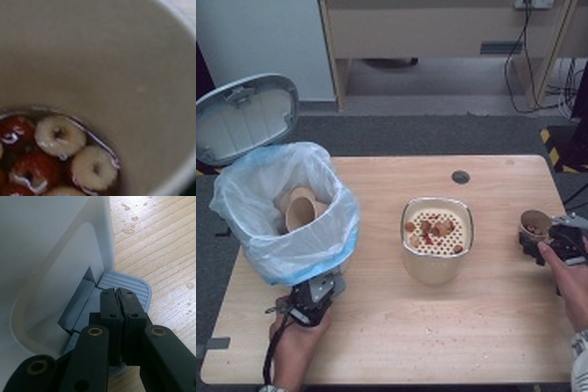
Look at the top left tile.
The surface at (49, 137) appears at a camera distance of 12.7 cm.
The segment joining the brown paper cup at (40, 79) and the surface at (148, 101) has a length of 3.8 cm.
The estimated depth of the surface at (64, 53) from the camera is 11.7 cm.
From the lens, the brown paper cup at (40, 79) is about 12.8 cm away.
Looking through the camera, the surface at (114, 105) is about 12.0 cm away.
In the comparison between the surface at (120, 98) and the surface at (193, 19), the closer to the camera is the surface at (120, 98).
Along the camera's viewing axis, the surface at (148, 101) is 10.6 cm out.
